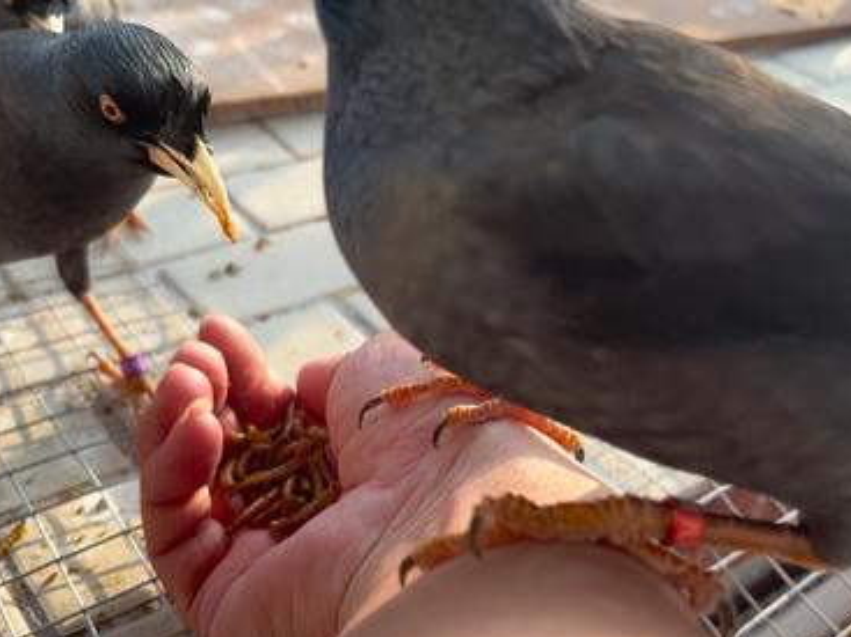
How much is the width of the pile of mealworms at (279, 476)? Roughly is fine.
about 3cm

